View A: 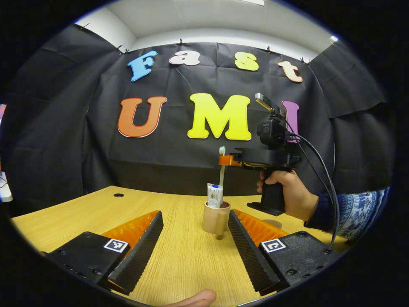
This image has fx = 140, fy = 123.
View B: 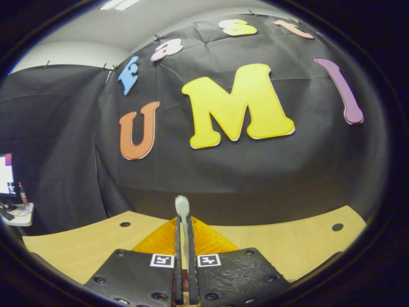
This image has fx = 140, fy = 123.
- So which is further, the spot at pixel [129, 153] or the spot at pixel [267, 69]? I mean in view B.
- The spot at pixel [129, 153]
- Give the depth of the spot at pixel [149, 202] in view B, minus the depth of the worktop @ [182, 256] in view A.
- 0.363 metres
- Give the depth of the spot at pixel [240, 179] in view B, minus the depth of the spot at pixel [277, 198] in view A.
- 0.216 metres
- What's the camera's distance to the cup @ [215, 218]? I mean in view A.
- Around 0.308 metres
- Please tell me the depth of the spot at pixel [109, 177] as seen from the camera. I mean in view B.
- Around 0.698 metres
